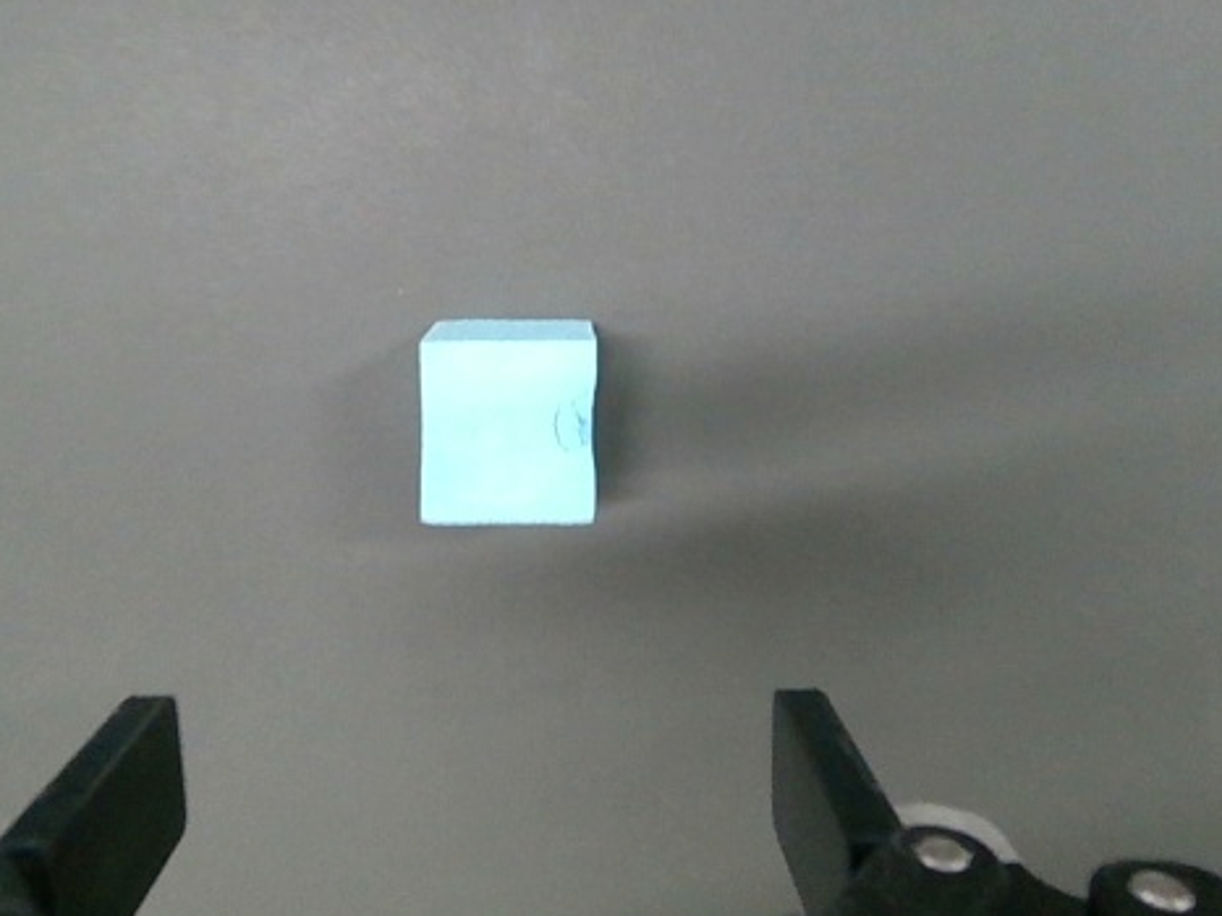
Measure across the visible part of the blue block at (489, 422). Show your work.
Real size ≈ 5.5 cm
Endpoints: (422, 422), (592, 422)
Size in pixels = 592 - 422 = 170 px
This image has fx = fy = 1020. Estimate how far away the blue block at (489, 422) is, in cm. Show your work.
Depth = focal length · real size / size in pixels = 1020 · 5.5 / 170 = 33.0 cm
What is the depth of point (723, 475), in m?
0.39
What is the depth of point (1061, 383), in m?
0.38
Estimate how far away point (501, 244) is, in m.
0.37
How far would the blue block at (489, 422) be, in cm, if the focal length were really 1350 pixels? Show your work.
Depth = focal length · real size / size in pixels = 1350 · 5.5 / 170 = 43.7 cm
